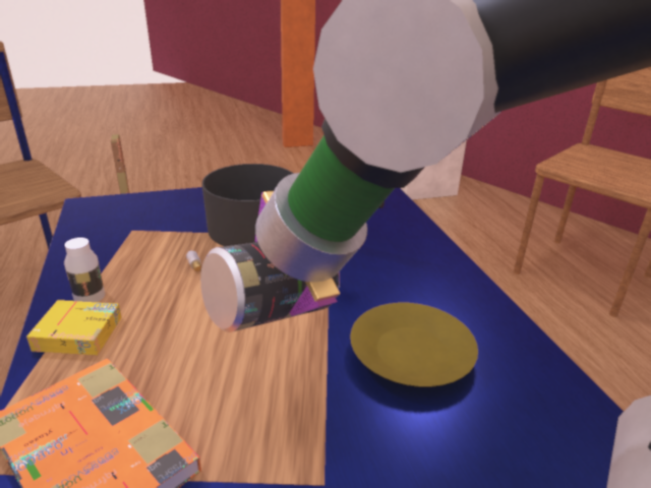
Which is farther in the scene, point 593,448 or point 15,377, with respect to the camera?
point 15,377

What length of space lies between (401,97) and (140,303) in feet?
1.97

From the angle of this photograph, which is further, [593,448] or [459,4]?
[593,448]

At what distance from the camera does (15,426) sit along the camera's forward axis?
0.54 meters

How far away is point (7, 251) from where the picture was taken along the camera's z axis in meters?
2.16

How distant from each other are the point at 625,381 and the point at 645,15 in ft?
5.47

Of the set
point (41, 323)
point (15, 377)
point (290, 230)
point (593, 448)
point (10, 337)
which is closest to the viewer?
point (290, 230)

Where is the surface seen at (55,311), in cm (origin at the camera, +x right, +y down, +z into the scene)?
(-36.3, 9.1, 70.1)

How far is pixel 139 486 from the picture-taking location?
485 mm

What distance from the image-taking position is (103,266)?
2.779 feet

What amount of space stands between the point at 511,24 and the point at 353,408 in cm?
46.2

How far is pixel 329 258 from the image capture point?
39.5 centimetres

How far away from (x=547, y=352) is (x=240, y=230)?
507mm

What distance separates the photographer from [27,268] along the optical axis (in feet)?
6.75

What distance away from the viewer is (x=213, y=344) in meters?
0.69

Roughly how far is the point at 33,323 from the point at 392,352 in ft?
1.61

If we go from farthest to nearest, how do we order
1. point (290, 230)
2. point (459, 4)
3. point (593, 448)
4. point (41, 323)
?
point (41, 323)
point (593, 448)
point (290, 230)
point (459, 4)

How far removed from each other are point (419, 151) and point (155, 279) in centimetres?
63.1

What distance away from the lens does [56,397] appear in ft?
1.89

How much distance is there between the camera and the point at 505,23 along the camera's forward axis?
253 millimetres

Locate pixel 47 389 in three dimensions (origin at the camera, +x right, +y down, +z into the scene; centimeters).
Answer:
(-31.1, 16.3, 58.5)

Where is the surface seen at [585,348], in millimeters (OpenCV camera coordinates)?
(863, 346, 1734)
